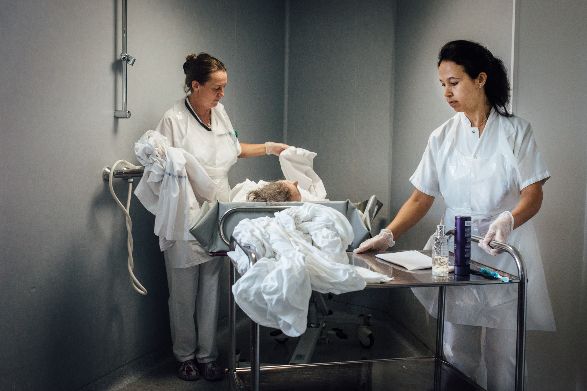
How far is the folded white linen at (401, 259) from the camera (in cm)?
155.2
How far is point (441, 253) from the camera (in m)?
1.381
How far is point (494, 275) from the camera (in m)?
1.333
